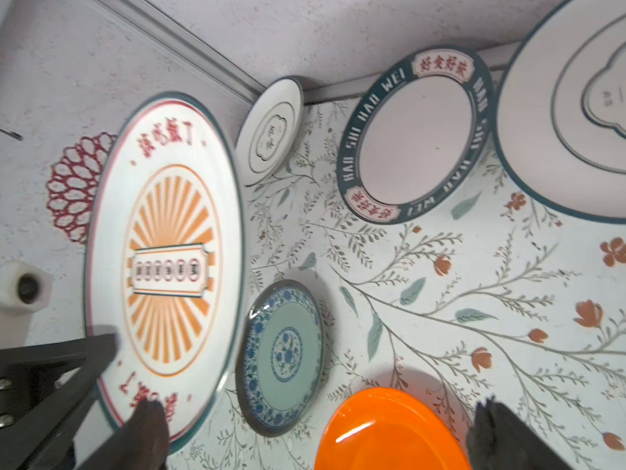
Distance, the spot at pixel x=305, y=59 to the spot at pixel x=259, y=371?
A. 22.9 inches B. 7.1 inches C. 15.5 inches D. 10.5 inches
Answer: C.
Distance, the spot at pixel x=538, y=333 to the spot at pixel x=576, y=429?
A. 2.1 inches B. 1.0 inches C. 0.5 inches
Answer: A.
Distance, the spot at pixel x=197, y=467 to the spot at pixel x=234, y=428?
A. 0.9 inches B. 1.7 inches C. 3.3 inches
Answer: C.
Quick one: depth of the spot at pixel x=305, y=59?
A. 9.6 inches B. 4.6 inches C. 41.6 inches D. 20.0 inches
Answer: D.
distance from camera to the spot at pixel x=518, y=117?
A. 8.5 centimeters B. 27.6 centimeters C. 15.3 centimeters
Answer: B.
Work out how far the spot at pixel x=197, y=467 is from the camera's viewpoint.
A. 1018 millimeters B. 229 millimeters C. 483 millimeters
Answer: C.
